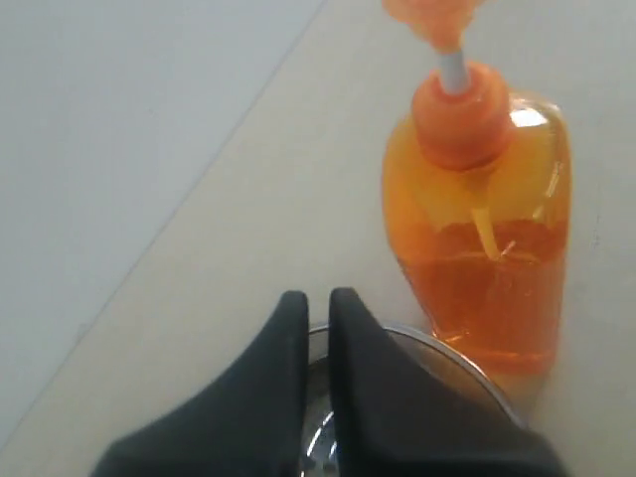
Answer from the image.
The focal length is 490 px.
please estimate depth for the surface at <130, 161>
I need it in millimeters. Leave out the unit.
478
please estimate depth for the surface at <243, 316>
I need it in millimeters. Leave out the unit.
431
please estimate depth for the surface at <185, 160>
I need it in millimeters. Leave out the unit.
530
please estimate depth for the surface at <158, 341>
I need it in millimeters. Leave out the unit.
448
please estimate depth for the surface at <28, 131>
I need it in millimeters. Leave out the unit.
396
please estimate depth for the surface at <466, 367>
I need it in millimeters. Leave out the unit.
291
